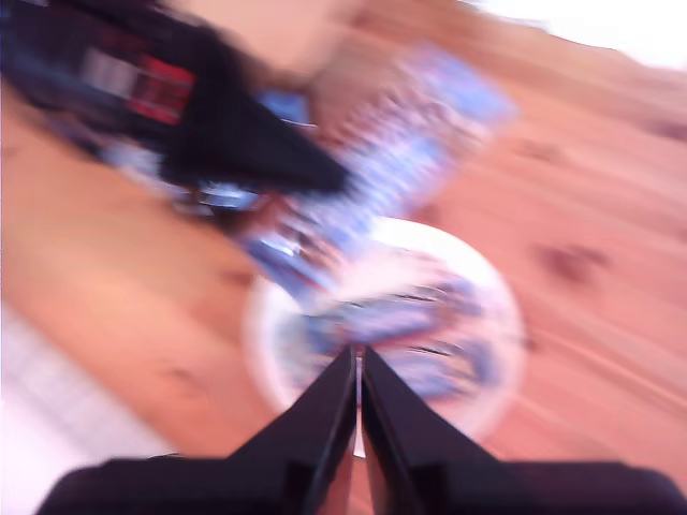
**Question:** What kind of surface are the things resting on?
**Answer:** A wooden surface

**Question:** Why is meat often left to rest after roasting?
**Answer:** So it keeps its juices when cut

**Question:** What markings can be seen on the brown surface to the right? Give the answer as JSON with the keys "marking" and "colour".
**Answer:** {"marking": "knots and wood grain", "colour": "darker brown"}

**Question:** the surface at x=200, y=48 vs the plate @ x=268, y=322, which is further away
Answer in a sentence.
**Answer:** The farther one is the plate @ x=268, y=322.

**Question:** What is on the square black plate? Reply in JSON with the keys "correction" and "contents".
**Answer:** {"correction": "the plate is round and white, not square and black", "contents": "blurry items that look like blue and silver wrapped packets"}

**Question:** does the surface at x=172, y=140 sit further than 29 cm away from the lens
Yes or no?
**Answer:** No.

